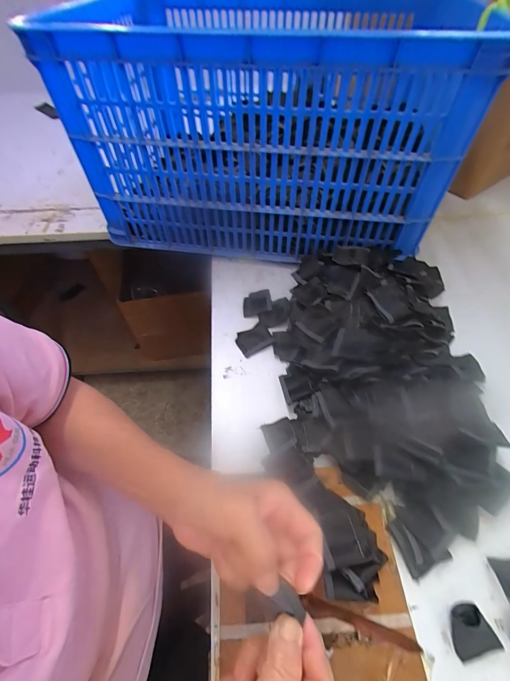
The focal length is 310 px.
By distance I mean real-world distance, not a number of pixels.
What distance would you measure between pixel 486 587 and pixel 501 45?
0.548 metres

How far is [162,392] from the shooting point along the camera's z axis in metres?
1.288

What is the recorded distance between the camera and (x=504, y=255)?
23.70 inches

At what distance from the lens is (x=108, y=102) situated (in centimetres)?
42.1

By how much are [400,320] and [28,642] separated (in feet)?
1.484

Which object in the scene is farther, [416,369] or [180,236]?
[180,236]

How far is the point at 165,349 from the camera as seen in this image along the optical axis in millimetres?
1138

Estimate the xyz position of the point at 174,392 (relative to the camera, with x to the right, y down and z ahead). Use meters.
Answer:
(-0.334, 0.217, 1.291)

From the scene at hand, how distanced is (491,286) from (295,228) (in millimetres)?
361

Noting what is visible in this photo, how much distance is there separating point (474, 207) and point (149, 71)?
706 millimetres

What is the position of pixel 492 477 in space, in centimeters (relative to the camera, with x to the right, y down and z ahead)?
(25.4, 14.6, 33.1)

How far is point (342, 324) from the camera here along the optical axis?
429 mm

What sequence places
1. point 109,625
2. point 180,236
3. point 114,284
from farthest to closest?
1. point 114,284
2. point 180,236
3. point 109,625

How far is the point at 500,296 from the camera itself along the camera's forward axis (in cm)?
53.6

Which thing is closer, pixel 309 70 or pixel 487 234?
pixel 309 70

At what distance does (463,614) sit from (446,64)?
1.829 ft

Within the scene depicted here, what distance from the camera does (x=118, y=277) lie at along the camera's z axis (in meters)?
1.233

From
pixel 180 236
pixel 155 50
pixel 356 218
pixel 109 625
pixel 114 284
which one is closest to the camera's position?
pixel 109 625

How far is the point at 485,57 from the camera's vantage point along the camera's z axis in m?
0.324

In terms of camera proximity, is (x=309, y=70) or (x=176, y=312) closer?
(x=309, y=70)

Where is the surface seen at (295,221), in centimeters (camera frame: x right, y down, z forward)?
(6.7, -19.7, 51.4)

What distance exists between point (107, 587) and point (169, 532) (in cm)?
18.8

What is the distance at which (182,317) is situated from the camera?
102.6 cm
